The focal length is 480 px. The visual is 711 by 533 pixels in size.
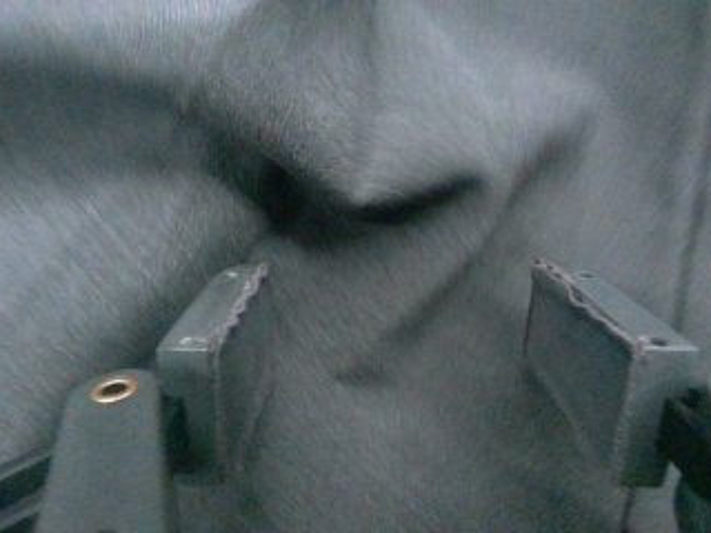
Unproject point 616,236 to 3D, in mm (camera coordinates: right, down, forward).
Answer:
(74, -9, 136)

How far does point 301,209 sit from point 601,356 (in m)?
0.081

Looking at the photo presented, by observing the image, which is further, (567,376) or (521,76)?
(521,76)

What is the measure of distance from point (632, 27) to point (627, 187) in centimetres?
5.9

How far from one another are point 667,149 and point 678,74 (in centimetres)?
2.8

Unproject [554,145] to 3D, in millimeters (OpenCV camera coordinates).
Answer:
(56, -34, 135)

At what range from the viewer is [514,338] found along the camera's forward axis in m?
0.121

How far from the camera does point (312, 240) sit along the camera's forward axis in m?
0.128

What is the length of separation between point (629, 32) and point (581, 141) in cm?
4.9

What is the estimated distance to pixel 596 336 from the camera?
78 mm

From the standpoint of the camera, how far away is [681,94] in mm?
150

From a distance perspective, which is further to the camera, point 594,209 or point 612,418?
point 594,209

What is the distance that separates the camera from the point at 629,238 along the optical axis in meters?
0.136

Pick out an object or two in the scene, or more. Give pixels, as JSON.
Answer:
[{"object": "skirt", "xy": [112, 167]}]

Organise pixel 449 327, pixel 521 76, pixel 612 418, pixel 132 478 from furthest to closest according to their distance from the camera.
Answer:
pixel 521 76 → pixel 449 327 → pixel 612 418 → pixel 132 478

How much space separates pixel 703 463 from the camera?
0.201 ft

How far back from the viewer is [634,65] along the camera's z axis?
6.07 inches

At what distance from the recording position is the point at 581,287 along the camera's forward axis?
0.283 ft
